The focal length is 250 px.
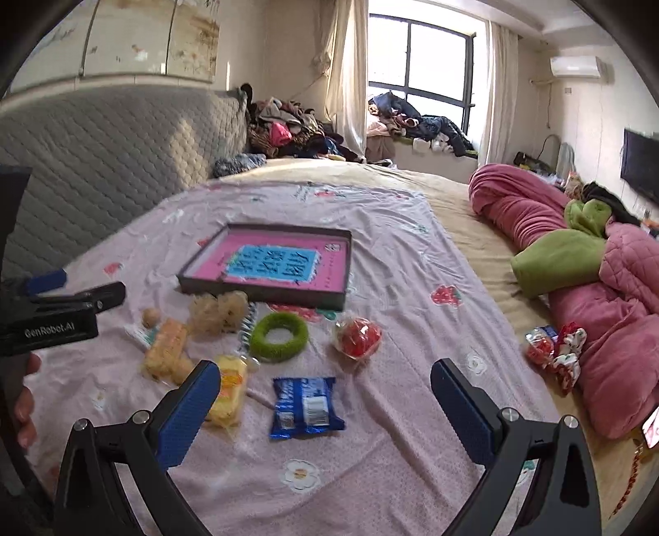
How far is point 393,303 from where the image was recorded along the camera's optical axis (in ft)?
1.314

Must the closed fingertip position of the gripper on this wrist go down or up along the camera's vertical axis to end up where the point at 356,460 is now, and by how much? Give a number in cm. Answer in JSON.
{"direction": "down", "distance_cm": 12.8}

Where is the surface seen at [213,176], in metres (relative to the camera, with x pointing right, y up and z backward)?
(-0.641, 0.631, -1.223)

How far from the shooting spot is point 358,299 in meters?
0.415

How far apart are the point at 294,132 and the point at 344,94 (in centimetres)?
88.5

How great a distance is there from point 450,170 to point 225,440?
10.397 feet

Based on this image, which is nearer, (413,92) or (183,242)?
(183,242)

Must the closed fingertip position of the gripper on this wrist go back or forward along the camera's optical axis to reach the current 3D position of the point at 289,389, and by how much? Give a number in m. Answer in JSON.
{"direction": "forward", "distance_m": 0.115}

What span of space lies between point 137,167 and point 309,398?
3.377 feet

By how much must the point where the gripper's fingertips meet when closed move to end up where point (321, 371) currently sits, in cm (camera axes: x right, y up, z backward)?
(-0.7, -6.2, -16.0)

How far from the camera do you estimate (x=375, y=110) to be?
2.324 metres

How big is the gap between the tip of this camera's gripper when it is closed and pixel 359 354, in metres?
0.150

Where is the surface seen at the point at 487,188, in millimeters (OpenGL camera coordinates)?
(588, 365, -738)

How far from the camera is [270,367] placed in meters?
0.289

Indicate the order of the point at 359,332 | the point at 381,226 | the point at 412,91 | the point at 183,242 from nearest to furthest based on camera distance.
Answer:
1. the point at 359,332
2. the point at 183,242
3. the point at 381,226
4. the point at 412,91

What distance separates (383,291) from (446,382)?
341mm

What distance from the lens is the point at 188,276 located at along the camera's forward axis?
42.8cm

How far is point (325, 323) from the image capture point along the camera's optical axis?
367 mm

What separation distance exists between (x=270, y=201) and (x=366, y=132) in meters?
2.105

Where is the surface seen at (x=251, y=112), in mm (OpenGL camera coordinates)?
(-628, 1466, -1676)

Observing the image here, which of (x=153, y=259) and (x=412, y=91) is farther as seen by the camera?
(x=412, y=91)

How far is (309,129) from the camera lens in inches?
70.89

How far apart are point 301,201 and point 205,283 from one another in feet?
1.609

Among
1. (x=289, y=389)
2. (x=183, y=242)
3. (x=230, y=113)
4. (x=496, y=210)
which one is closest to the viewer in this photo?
(x=289, y=389)

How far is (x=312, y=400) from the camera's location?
0.231 metres

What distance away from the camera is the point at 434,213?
2.650 ft
